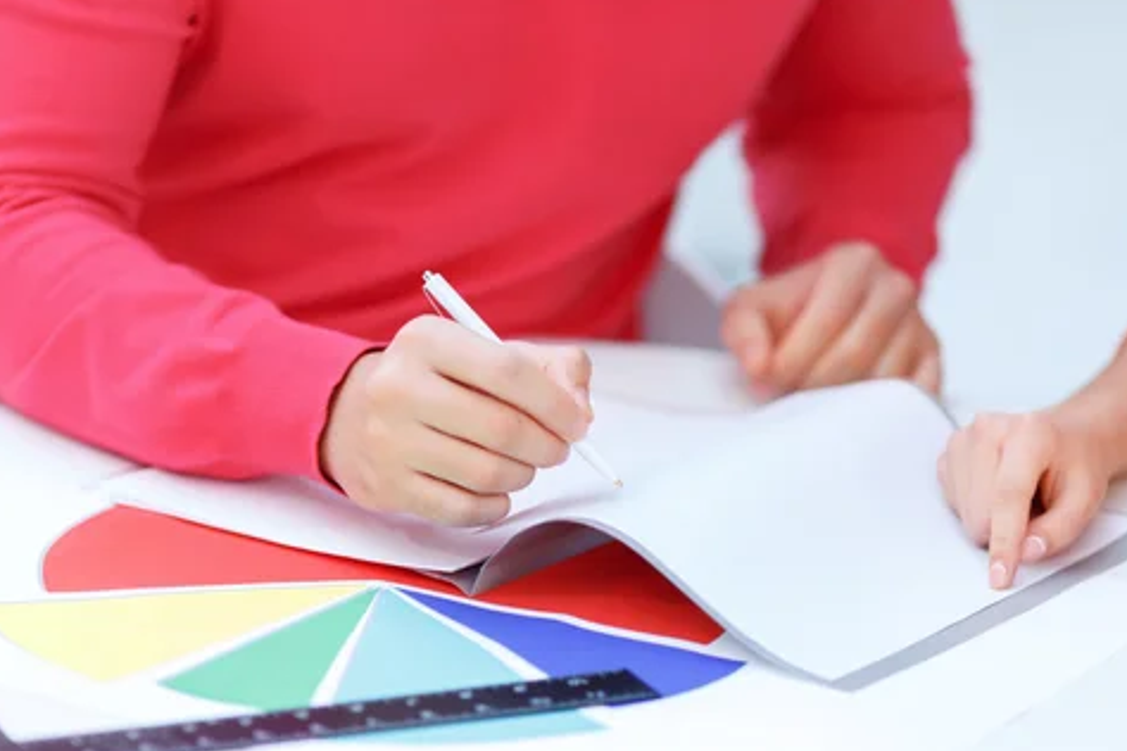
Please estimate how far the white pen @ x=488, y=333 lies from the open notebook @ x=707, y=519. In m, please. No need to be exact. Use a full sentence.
Between the white pen @ x=488, y=333 and the open notebook @ x=707, y=519, the distance is 0.12 m.

